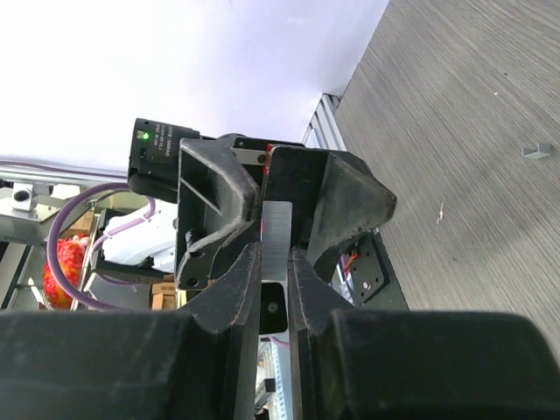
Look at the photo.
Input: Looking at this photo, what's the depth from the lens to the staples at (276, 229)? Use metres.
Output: 0.149 metres
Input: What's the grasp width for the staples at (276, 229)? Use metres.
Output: 0.013 metres
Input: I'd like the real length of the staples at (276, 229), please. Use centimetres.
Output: 3.4 centimetres
